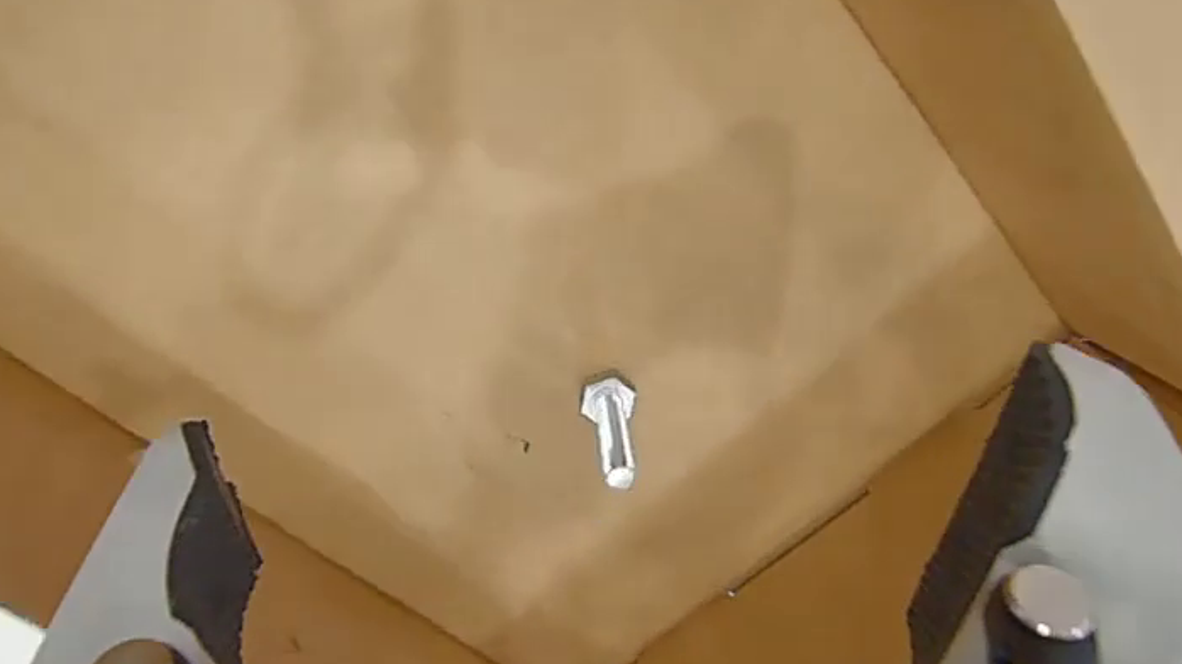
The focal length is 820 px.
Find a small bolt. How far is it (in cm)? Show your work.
Position in the image: (607, 427)
Edge pixels: (608, 371), (608, 488)
Apparent span = 488 − 371 = 117 px
Physical span ≈ 3.1 cm
Depth = focal length × physical span / apparent span = 820 × 3.1 / 117 = 21.7 cm
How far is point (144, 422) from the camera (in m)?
0.213
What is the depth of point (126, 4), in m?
0.167
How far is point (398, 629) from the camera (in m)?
0.242
